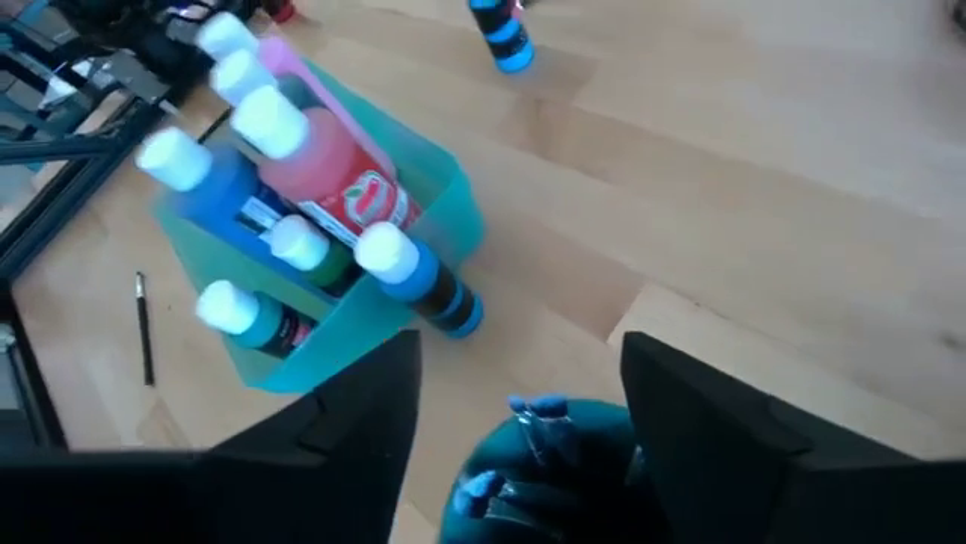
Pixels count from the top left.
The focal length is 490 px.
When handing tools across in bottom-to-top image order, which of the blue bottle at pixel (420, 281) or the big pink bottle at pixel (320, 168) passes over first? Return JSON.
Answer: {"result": "the blue bottle"}
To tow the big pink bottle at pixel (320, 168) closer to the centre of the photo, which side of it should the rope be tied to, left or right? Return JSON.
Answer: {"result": "right"}
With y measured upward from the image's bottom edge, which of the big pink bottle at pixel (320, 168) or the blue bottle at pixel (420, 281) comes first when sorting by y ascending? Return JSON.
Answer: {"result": "the blue bottle"}
